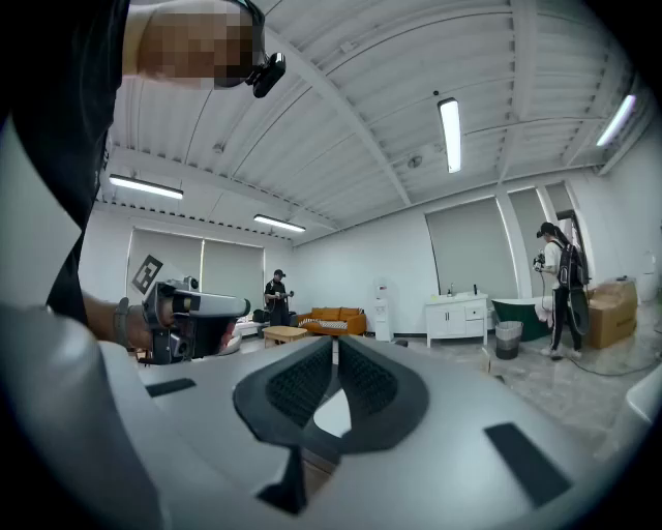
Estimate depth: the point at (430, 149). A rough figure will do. Approx. 56 in.
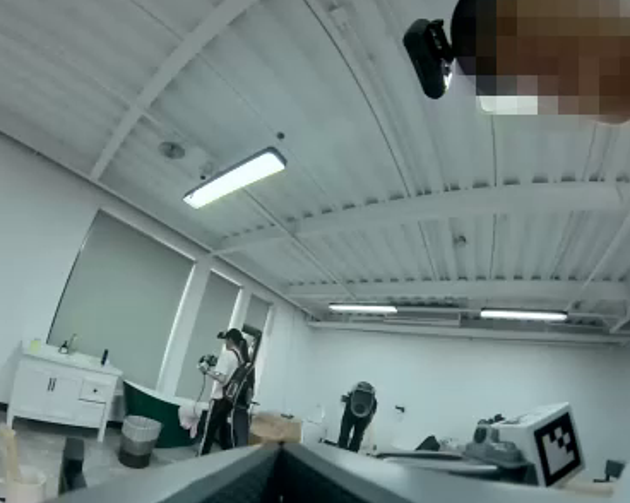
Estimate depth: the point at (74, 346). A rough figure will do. Approx. 76 in.
